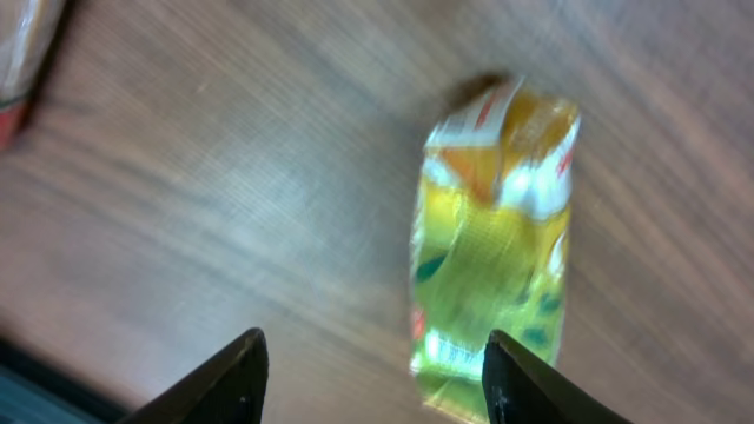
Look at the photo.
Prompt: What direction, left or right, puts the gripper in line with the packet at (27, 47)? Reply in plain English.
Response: I'd say left.

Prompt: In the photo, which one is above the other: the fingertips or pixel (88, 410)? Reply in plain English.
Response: In the photo, the fingertips are above pixel (88, 410).

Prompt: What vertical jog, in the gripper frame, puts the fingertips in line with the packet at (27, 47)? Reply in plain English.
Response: Move the gripper 6.7 cm up.

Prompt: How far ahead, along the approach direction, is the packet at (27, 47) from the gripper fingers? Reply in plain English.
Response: Roughly 9.1 cm ahead of the tips.

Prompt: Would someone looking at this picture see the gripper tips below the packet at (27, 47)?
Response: Yes.

